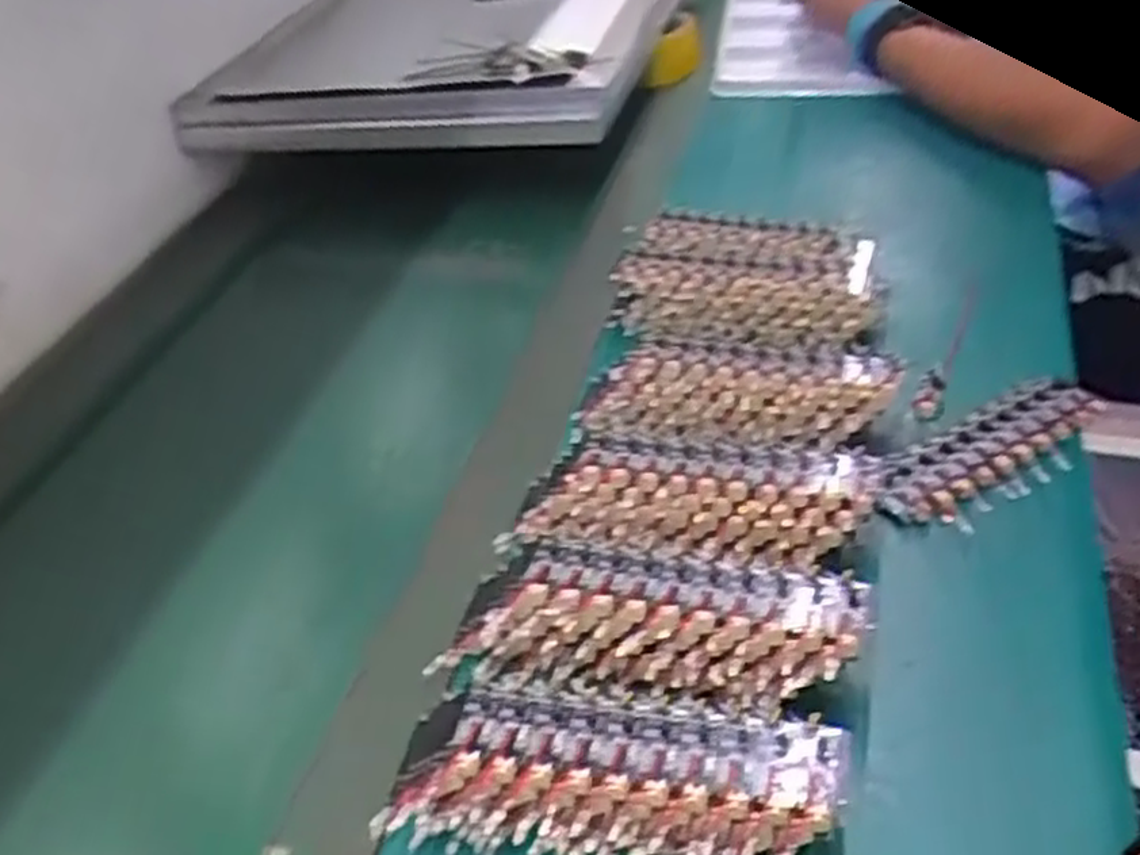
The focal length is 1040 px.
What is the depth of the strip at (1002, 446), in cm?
58.7
